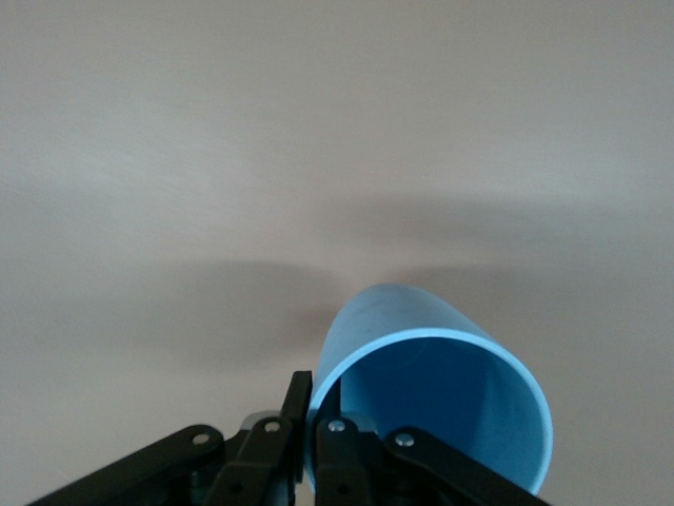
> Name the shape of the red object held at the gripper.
It's blue, not red, and cup-shaped.
> Not the pixel distance, the real one: how far is the cup wall near (x=421, y=369) from the point at (x=589, y=271) (centimetres)? Leave out the unit.
15
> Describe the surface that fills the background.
It is a plain, smooth, pale grey surface with soft shadows on it.
> Is the separation between the point at (x=96, y=297) and the camera under 50 centimetres? (yes/no)
yes
> How far apart, point to point, are the point at (x=261, y=288) and the point at (x=96, y=297) (centimetres)? Leave out the unit.
11
> So how far away from us is the point at (x=286, y=471) in this picture (centimetres)? Leave out the unit.
12
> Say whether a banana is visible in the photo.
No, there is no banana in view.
